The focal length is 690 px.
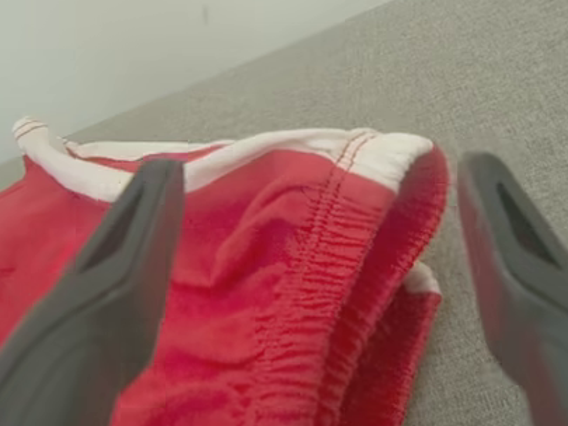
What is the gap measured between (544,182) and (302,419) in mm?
130

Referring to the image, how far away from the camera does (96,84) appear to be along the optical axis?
0.651 meters

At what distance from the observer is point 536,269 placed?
83 millimetres

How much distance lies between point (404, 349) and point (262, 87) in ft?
0.756

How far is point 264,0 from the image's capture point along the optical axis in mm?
594

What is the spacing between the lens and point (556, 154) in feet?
0.773

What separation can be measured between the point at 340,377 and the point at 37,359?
0.329ft

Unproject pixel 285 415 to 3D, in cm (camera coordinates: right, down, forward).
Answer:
(0.1, 4.2, 14.8)

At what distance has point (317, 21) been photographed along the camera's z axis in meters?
0.599

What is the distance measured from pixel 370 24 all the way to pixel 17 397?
36.0 centimetres

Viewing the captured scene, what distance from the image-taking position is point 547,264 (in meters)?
0.084

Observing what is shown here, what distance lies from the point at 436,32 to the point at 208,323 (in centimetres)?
22.6

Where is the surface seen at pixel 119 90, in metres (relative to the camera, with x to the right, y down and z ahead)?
(-0.152, -0.117, 0.652)

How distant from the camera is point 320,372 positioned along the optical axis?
0.501ft

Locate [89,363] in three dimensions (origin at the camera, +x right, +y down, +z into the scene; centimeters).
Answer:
(-2.1, 1.7, 8.0)

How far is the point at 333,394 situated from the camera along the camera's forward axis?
0.163 meters

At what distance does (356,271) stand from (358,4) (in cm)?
46.6

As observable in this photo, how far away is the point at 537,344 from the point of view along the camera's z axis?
0.251 ft
